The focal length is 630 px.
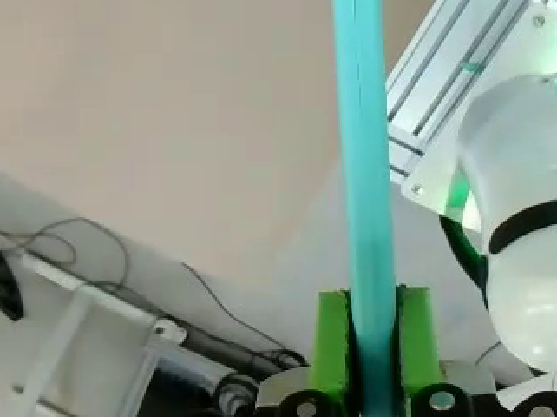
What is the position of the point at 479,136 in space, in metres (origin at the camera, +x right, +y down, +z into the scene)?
(0.173, -0.061, 0.521)

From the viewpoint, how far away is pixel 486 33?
51.6cm

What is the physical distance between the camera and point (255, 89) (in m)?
0.442

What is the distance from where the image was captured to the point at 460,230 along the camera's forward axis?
2.066 ft

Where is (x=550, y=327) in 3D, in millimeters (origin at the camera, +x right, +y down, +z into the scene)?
(162, 75, 353)

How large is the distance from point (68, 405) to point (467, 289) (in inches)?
71.01

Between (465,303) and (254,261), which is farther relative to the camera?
(465,303)

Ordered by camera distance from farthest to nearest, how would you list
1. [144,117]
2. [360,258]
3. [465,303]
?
[465,303] → [144,117] → [360,258]

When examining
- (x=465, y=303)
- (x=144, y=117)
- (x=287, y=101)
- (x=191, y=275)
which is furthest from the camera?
(x=191, y=275)

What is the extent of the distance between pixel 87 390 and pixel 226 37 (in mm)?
2315

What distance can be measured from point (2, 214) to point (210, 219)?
5.369ft

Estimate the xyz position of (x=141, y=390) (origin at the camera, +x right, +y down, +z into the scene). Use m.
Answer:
(-0.417, 0.548, 1.827)

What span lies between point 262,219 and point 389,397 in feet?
1.268

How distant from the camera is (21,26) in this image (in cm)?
44.8

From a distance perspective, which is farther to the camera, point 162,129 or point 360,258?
point 162,129

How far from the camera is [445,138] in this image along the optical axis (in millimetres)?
584

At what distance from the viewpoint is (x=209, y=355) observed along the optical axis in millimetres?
2058

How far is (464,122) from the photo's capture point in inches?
22.09

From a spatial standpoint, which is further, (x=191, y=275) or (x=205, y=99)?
(x=191, y=275)

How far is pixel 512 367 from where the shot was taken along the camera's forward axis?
6.061 feet

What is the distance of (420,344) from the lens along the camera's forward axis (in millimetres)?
123

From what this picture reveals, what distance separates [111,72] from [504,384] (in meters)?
1.781

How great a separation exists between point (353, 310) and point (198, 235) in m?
0.420
